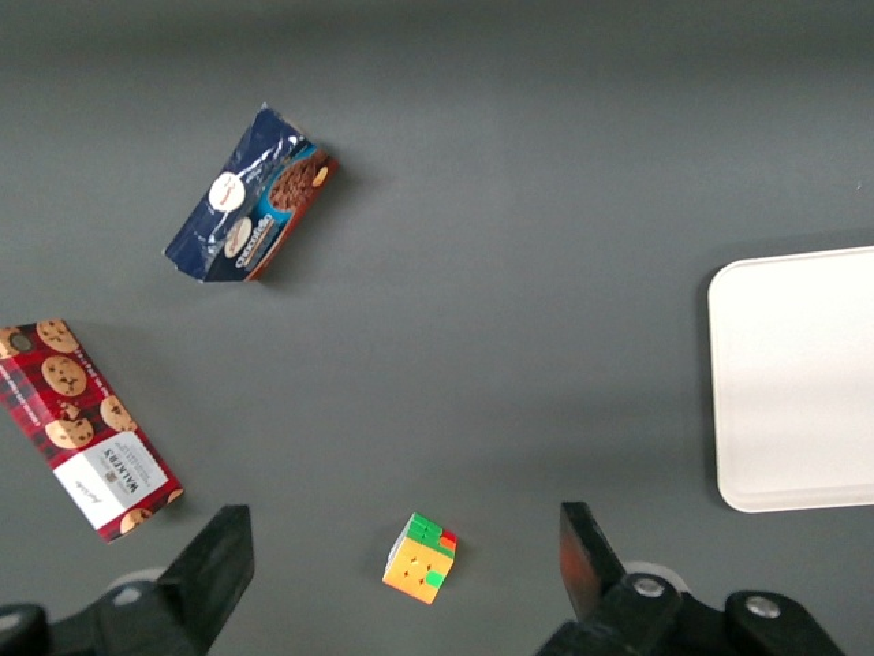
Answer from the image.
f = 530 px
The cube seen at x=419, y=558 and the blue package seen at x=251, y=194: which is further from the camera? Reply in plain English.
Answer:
Out of the cube seen at x=419, y=558 and the blue package seen at x=251, y=194, the one further from the camera is the cube.
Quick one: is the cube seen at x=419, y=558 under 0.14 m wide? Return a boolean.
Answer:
True
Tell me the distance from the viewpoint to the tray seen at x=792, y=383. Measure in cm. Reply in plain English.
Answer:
The distance between the lens and the tray seen at x=792, y=383 is 54.1 cm.
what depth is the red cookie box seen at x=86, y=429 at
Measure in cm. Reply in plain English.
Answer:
The z-distance from the camera to the red cookie box seen at x=86, y=429 is 52.7 cm.
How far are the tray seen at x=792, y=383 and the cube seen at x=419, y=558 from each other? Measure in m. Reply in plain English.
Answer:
The Euclidean distance from the tray seen at x=792, y=383 to the cube seen at x=419, y=558 measures 0.419 m.
